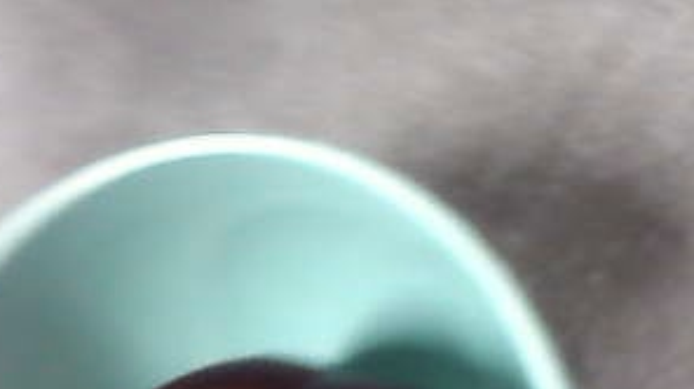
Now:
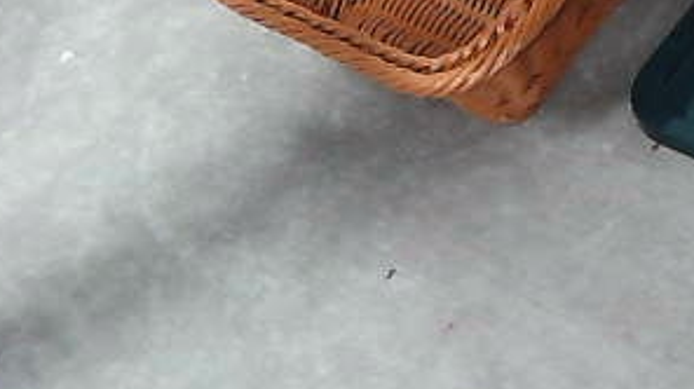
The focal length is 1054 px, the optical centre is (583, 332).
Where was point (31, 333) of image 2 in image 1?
out of view
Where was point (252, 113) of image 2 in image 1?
out of view
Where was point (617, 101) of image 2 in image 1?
out of view
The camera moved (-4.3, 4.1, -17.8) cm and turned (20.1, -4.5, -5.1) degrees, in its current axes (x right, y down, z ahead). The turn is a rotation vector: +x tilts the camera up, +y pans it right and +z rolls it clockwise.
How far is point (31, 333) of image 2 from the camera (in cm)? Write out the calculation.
In image 1: out of view, so can't triangulate
Depth: about 50.2 cm
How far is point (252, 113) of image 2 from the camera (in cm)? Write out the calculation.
In image 1: out of view, so can't triangulate
Depth: about 52.6 cm
